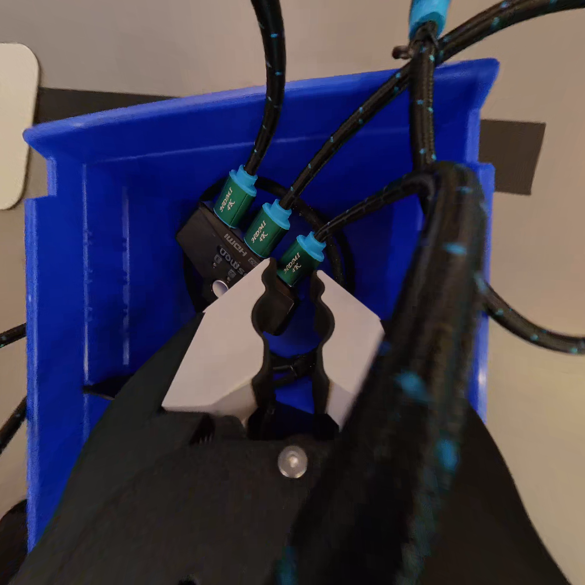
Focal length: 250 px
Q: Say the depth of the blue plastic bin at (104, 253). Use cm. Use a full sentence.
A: The camera sees the blue plastic bin at (104, 253) at a depth of 15.8 cm.
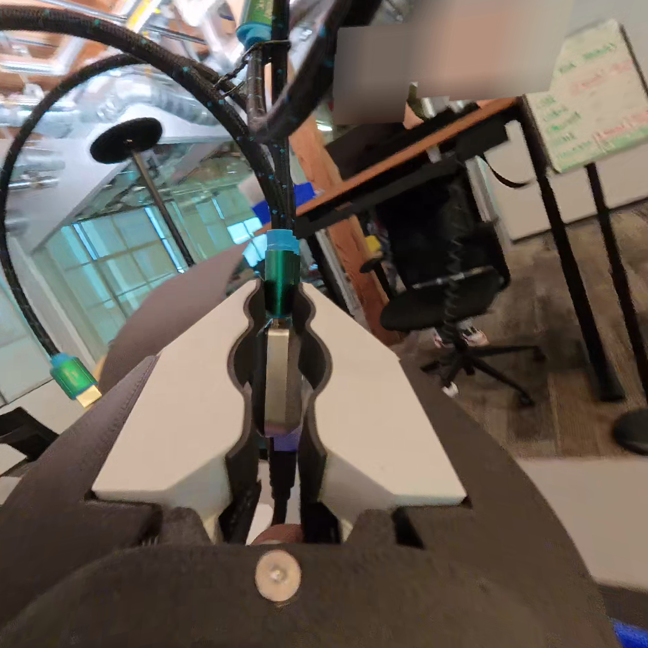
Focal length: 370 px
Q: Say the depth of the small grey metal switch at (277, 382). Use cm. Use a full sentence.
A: The camera sees the small grey metal switch at (277, 382) at a depth of 12.7 cm.
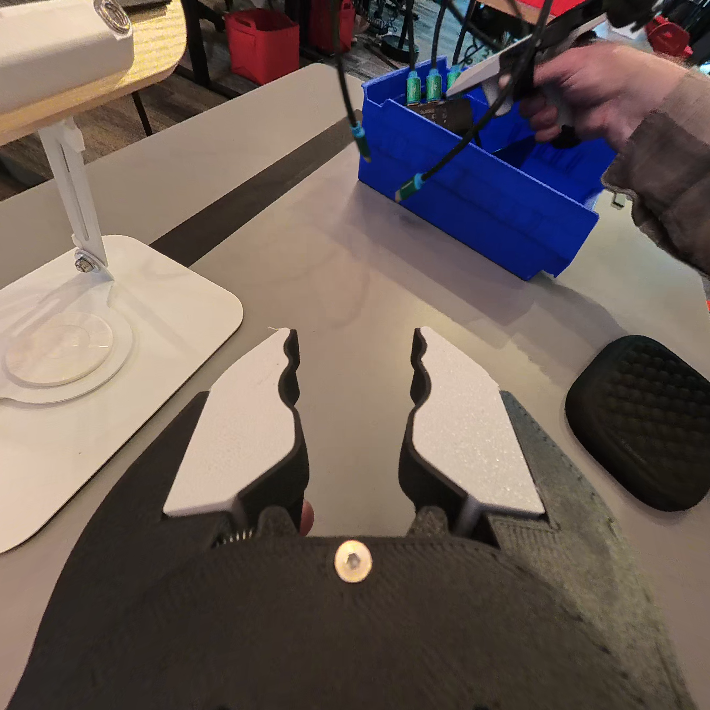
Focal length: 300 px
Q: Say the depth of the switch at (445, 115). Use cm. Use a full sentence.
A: The camera sees the switch at (445, 115) at a depth of 36.6 cm.
